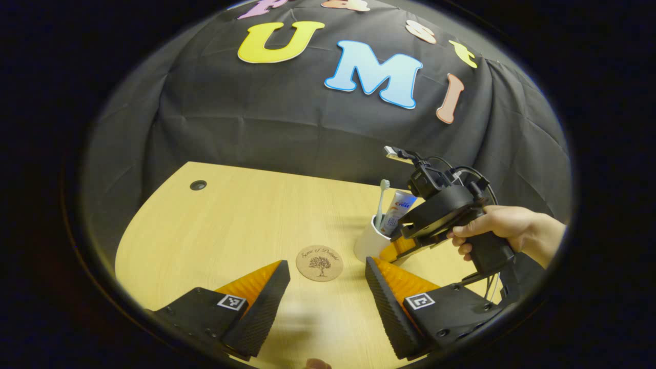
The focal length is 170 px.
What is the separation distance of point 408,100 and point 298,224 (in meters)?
0.780

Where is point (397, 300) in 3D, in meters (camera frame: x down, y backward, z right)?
(0.079, -0.073, 0.044)

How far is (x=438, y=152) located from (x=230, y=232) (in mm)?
1051

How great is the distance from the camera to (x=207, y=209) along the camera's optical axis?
377 millimetres

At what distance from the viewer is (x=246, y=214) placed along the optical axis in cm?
41.0

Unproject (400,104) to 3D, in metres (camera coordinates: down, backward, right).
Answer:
(-0.457, -0.623, 0.340)

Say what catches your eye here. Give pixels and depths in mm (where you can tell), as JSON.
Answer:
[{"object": "toothpaste", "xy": [398, 210]}, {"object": "round cork coaster", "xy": [319, 263], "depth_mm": 320}, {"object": "cup", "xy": [368, 245], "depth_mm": 330}, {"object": "toothbrush", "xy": [380, 202]}]

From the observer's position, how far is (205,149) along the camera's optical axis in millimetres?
628

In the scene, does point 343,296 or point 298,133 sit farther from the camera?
point 298,133

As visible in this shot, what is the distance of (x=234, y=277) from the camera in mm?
235

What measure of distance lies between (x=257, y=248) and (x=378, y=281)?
304 mm

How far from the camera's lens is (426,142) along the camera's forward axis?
2.419ft

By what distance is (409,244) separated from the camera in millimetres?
234

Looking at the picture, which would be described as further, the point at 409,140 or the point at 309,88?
the point at 409,140

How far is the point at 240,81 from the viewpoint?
0.483m

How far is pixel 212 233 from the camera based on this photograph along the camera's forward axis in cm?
31.6

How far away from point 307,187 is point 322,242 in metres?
0.287

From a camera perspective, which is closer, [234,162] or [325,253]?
[325,253]
